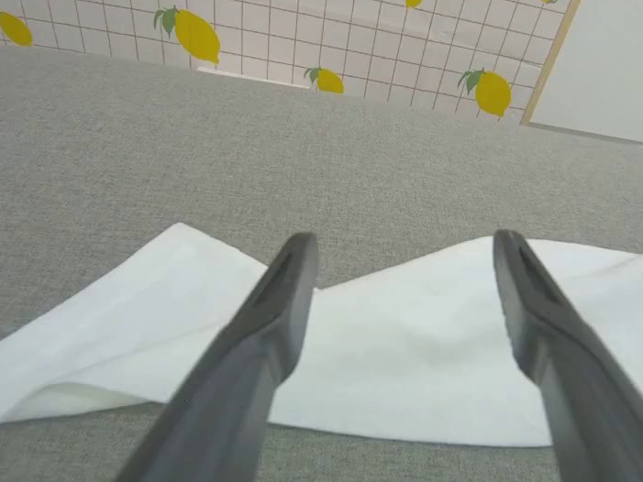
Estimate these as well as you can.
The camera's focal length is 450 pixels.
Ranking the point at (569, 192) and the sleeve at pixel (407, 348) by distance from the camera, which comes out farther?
point at (569, 192)
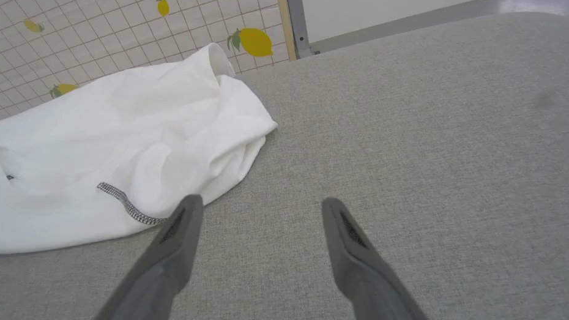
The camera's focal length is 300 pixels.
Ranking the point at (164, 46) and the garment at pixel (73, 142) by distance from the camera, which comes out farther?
point at (164, 46)
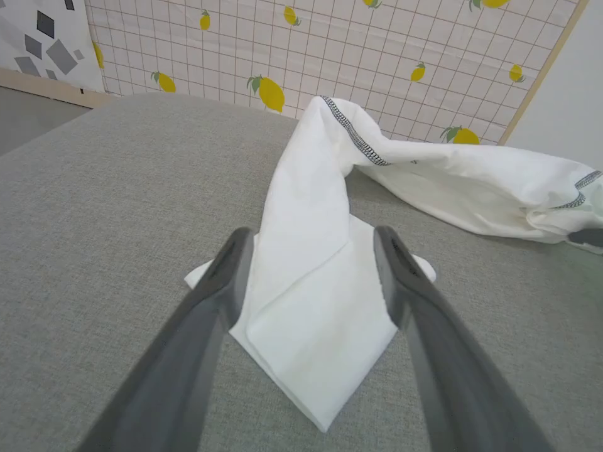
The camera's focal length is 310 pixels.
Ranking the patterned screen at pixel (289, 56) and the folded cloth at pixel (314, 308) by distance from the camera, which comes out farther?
patterned screen
